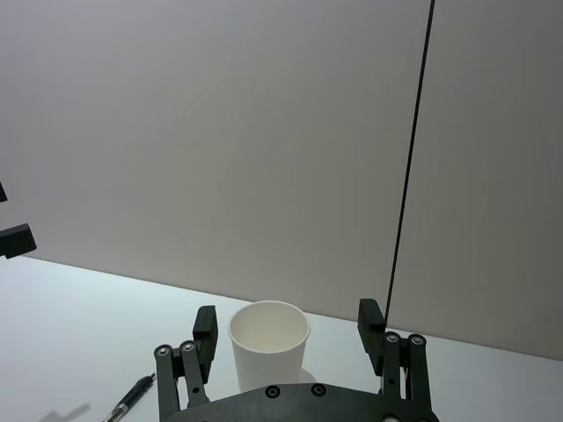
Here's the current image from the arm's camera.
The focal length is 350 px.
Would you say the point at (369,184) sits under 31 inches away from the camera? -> yes
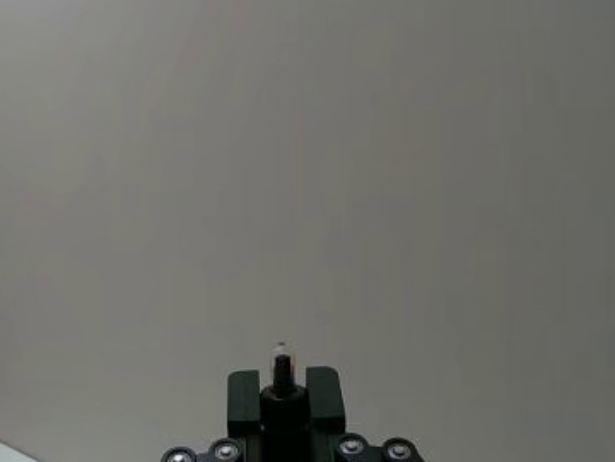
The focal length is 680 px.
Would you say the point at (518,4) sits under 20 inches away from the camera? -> yes
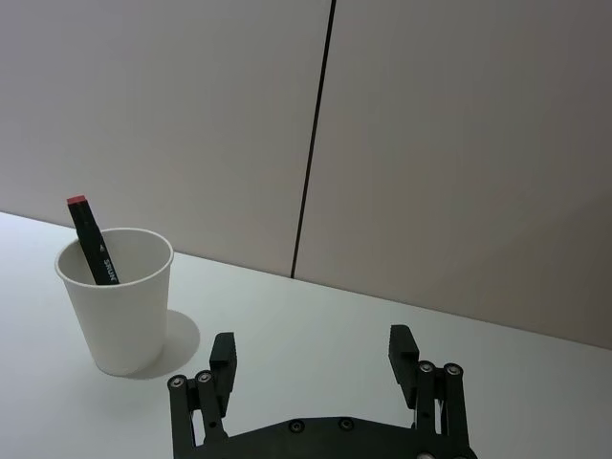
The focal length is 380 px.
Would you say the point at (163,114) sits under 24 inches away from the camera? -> yes
